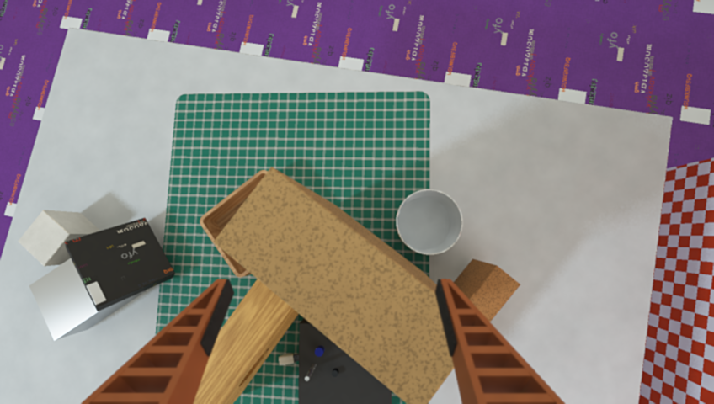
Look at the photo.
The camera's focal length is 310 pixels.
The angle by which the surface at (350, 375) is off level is 0°.
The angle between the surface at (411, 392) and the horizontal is 0°.
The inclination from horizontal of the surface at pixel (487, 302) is 0°.
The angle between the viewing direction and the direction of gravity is 8°.
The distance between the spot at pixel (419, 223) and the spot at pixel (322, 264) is 25cm.
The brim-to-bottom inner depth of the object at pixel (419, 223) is 5cm.
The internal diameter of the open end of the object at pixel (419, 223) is 7cm.
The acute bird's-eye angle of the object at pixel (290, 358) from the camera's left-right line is 10°.
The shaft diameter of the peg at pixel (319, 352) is 1cm.
